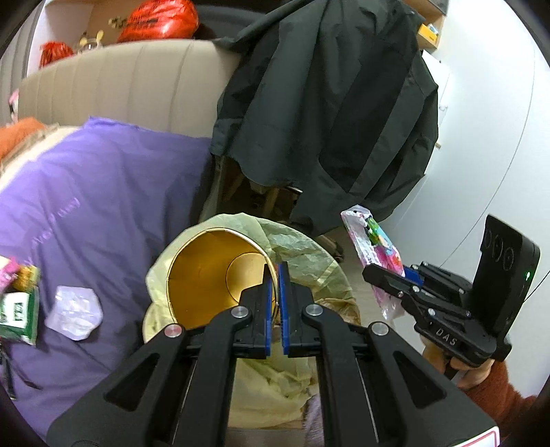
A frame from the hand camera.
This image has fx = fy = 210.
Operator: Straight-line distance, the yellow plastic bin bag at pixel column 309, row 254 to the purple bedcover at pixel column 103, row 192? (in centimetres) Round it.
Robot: 40 centimetres
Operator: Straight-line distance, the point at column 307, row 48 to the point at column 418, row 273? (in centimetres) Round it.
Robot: 49 centimetres
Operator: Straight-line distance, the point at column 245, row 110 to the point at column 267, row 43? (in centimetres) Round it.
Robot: 21 centimetres
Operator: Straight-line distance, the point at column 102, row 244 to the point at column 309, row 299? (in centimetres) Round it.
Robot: 31 centimetres
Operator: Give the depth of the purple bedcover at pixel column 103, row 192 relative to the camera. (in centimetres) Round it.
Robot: 31 centimetres
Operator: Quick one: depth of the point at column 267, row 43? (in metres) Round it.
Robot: 0.41 metres
